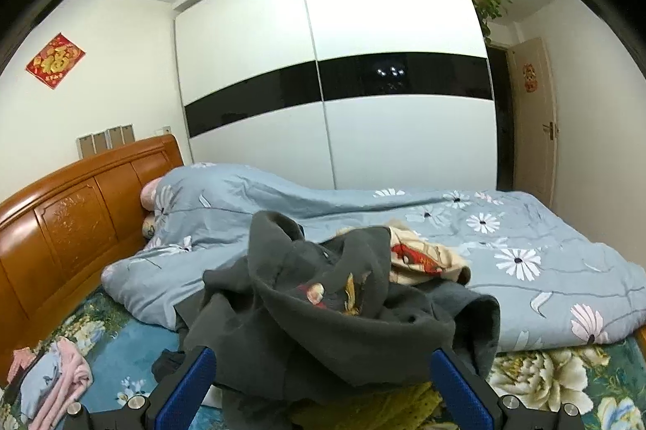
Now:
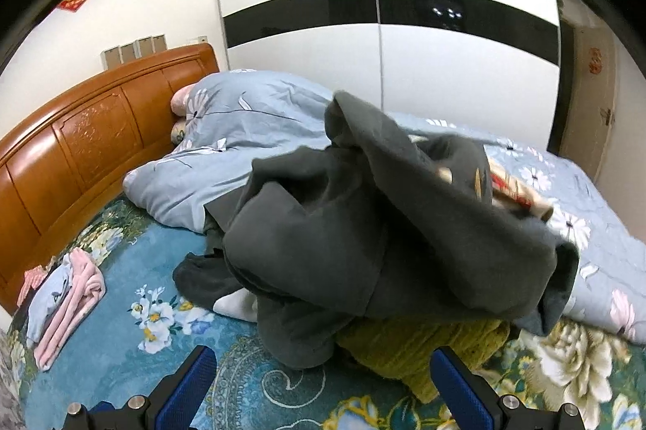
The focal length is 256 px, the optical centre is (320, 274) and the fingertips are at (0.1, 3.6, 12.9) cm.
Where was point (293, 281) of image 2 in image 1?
[230, 377]
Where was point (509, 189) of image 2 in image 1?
[426, 260]
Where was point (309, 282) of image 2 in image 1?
[240, 378]
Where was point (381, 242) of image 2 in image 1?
[287, 344]
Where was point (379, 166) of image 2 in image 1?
[265, 299]
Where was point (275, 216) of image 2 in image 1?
[215, 328]
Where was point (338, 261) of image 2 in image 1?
[257, 361]
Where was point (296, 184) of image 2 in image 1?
[238, 294]
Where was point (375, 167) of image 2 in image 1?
[264, 299]
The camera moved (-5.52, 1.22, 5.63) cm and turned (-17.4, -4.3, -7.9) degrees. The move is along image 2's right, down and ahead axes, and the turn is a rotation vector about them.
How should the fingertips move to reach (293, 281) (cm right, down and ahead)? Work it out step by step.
Match in image 1: (230, 377)
Lens distortion: too large to triangulate
Depth by eye ≈ 17.8 cm
Right of the camera = (x - centre x) × depth / focal length = (293 - 320) × 17.8 / 256 = -1.9 cm
Down from the camera = (y - centre y) × depth / focal length = (281 - 274) × 17.8 / 256 = 0.5 cm
Offset = (right, down, depth) - fingertips = (-1.9, 0.5, 17.8) - (0.1, 3.6, 12.9) = (-2.0, -3.1, 4.9) cm
Between the fingers? no
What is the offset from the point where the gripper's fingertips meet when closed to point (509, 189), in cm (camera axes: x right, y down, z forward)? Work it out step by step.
Match in image 1: (426, 260)
Lens distortion: too large to triangulate
Depth by eye ≈ 20.7 cm
Right of the camera ≈ 20.2 cm
Down from the camera ≈ -9.1 cm
Offset = (right, down, depth) - fingertips = (20.2, -9.1, 20.7) - (0.1, 3.6, 12.9) = (20.1, -12.7, 7.8) cm
Between the fingers? no
